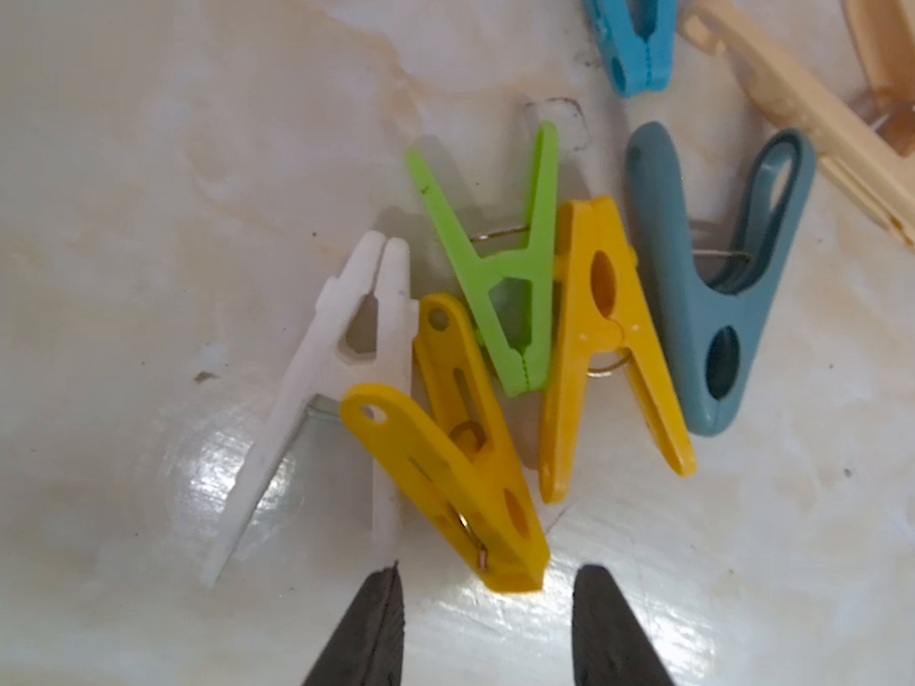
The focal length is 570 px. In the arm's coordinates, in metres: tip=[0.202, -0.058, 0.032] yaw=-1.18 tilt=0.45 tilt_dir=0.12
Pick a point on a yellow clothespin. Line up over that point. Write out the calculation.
Yellow clothespin: at (453, 467)
Going straight down, the gripper lands at: (468, 575)
Error right in the picture ~ -0.003 m
Error up in the picture ~ 0.023 m
Picture right, in the arm's axes = (cos(yaw), sin(yaw)) = (cos(-1.18), sin(-1.18)) = (0.381, -0.925)
Picture up, in the arm's axes = (-sin(yaw), cos(yaw)) = (0.925, 0.381)
Move = error right * picture right + error up * picture up = -0.003 * (0.381, -0.925) + 0.023 * (0.925, 0.381) = (0.020, 0.012) m
New position = tip + move = (0.202, -0.058) + (0.020, 0.012) = (0.222, -0.046) m
Length of the move = sqrt(0.020**2 + 0.012**2) = 0.023 m
Lined up before moving (within 0.02 m)? 0.023 >= 0.02, so no
